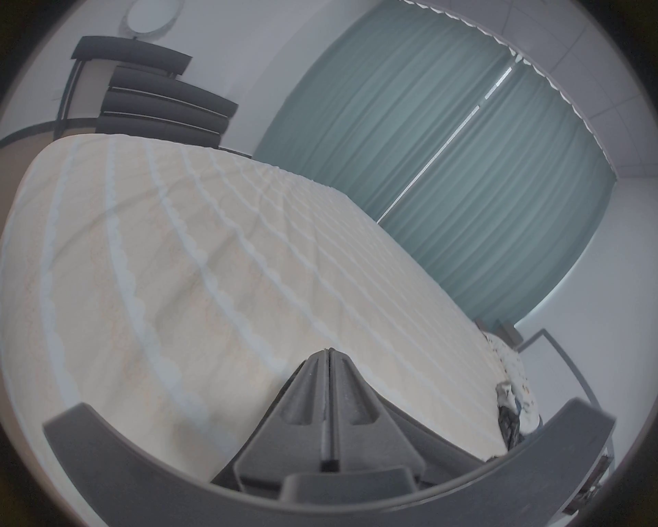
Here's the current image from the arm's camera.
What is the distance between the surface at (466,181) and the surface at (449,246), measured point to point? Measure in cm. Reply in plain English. The straight-line distance between the surface at (466,181) and the surface at (449,246) is 53.8 centimetres.
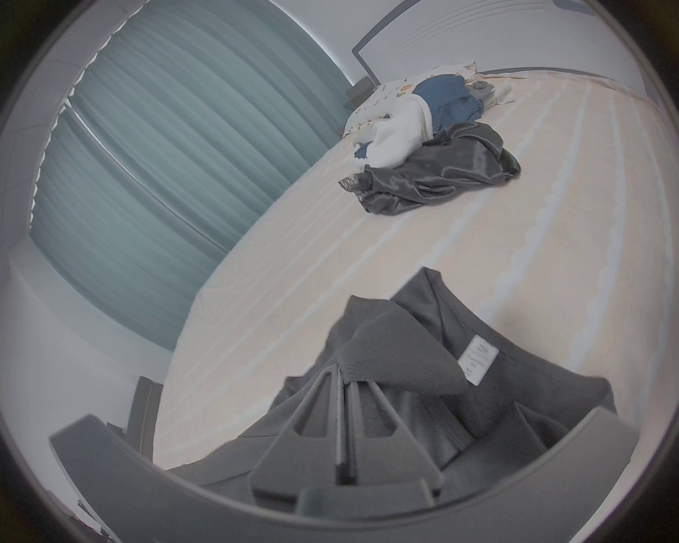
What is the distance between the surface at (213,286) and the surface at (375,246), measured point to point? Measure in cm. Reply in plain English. The straight-line distance between the surface at (213,286) and the surface at (375,246) is 96.6 centimetres.
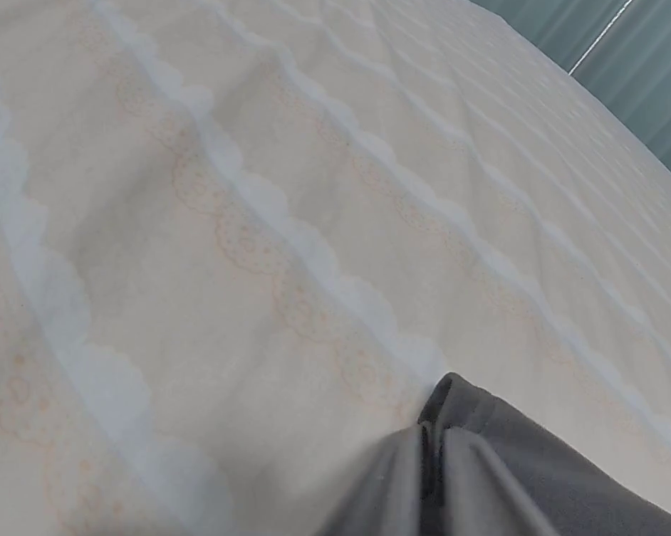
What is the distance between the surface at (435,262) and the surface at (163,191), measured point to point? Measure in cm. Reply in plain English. The straight-line distance between the surface at (435,262) and the surface at (163,191) is 10.9 centimetres.
